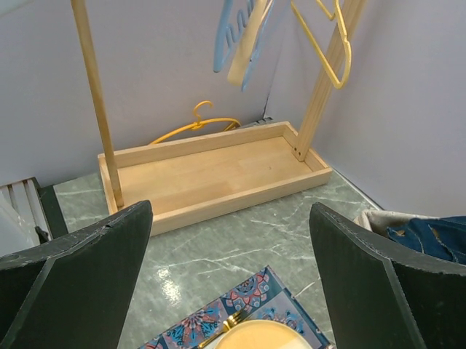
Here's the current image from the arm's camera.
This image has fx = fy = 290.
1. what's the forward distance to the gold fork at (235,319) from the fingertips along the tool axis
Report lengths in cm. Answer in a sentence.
Along the tool axis, the gold fork at (235,319) sits beyond the tool tip by 4.7 centimetres.
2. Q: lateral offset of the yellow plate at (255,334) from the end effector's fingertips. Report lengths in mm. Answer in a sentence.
The arm's lateral step to align the jaws with the yellow plate at (255,334) is 35 millimetres to the right.
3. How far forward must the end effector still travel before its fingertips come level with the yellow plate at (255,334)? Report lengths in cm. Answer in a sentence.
The axial distance from the jaws to the yellow plate at (255,334) is 2.4 centimetres.
